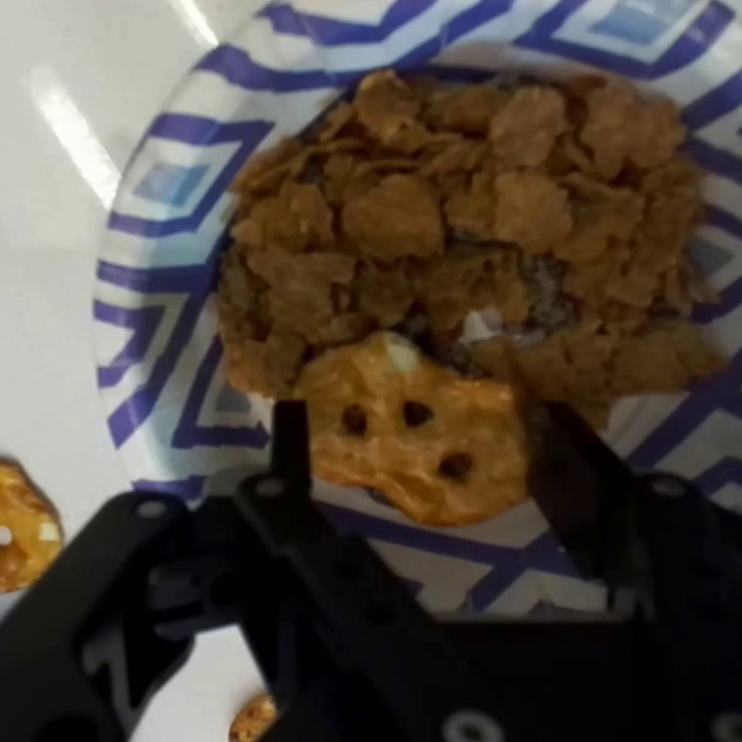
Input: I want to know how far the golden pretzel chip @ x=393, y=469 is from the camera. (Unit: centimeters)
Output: 16.9 cm.
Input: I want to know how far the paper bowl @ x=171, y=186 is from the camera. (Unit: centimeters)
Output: 14.5 cm.
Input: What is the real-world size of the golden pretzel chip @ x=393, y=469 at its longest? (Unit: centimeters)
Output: 5.4 cm.
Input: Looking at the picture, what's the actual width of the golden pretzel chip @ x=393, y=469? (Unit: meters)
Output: 0.034 m.
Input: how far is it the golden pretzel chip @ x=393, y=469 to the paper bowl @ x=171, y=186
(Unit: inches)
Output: 3.1 in.
